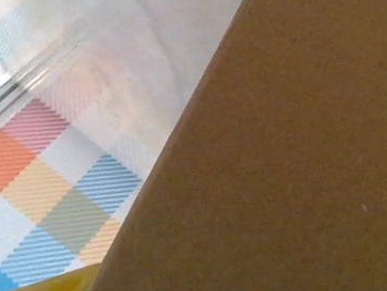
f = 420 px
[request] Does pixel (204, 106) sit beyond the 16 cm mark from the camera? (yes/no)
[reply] no
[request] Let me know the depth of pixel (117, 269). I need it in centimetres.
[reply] 6.9 cm
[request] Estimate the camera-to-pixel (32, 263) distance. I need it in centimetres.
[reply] 73.7 cm
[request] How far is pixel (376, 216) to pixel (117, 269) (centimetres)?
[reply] 4.5 cm
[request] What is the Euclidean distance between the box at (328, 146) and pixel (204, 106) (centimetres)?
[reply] 2.4 cm
